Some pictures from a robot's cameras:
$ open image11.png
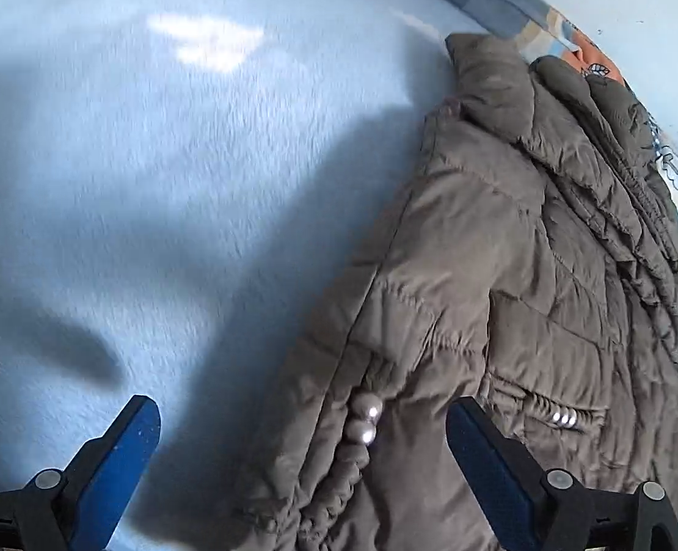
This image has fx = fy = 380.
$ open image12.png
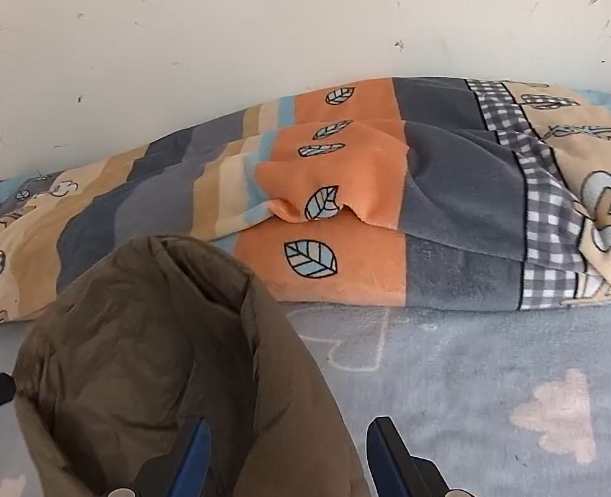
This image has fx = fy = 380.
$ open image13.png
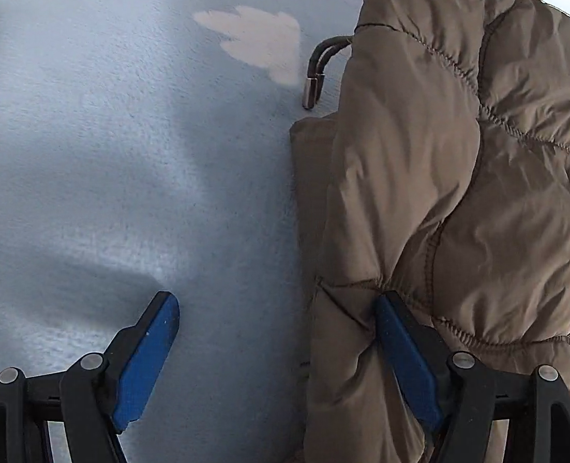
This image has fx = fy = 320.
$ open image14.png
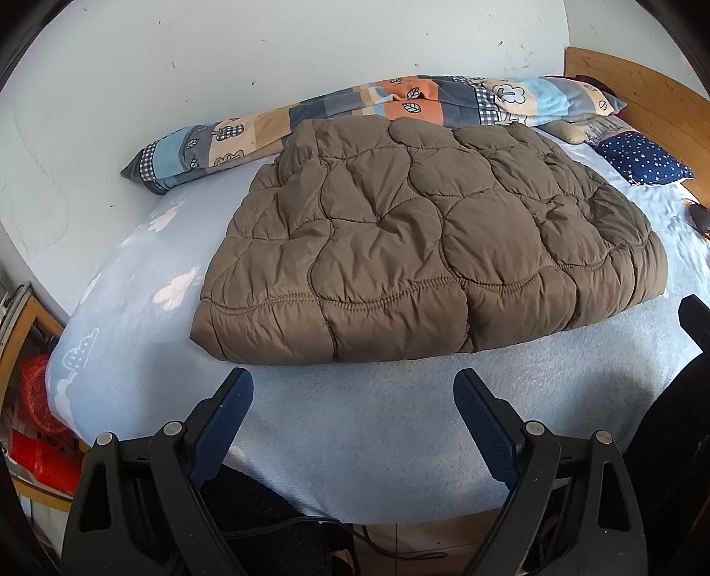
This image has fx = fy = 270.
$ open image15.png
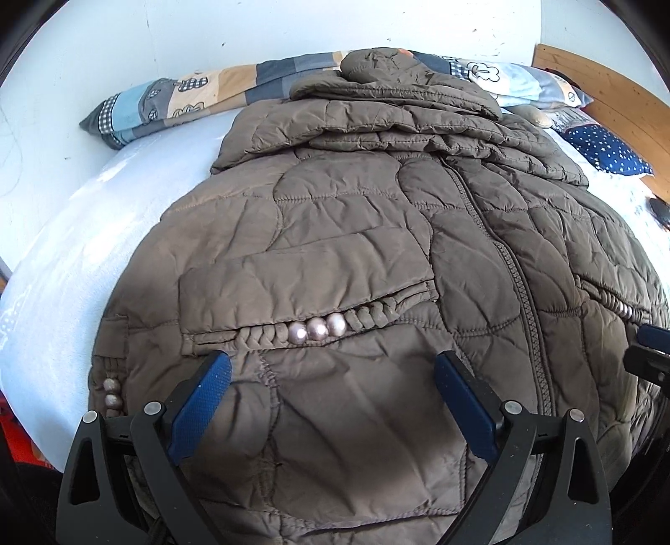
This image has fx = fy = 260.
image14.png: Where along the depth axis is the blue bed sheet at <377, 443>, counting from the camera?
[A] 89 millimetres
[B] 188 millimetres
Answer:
B
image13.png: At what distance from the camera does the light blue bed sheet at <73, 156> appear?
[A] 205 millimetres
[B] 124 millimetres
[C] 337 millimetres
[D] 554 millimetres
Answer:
B
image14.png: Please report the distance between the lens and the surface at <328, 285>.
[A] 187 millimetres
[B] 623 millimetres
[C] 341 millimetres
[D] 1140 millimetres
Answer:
A
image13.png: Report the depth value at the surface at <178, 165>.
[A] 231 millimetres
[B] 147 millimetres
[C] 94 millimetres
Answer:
B
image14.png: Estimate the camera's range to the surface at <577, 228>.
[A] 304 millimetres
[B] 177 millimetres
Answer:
B
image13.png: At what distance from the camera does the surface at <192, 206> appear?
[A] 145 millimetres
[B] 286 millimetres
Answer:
A
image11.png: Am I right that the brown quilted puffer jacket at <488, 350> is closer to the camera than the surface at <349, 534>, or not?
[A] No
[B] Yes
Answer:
A
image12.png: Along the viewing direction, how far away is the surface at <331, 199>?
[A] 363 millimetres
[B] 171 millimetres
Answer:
A
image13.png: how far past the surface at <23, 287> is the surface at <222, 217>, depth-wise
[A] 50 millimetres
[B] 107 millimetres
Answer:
A
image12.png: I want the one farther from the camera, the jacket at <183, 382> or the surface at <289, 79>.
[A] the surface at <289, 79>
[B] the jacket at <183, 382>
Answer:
A
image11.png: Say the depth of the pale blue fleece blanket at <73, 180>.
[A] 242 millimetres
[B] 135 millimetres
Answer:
B
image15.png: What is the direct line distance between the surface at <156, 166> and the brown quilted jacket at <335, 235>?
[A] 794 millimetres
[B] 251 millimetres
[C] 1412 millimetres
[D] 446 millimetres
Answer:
D
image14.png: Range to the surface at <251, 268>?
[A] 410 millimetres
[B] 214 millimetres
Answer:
B
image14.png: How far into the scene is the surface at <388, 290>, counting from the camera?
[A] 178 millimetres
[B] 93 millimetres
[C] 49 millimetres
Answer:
A
